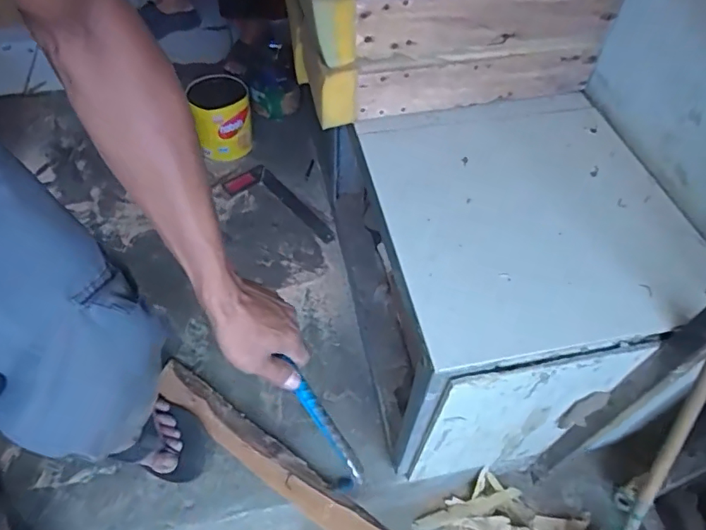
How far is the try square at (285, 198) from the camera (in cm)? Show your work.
Endpoints: (219, 180), (334, 237)
Real size ≈ 30.8 cm
Apparent size = √((334 - 219)² + (237 - 180)²) = 128 px
Focal length ≈ 500 px
Distance = focal length × real size / apparent size = 500 × 30.8 / 128 = 120.3 cm
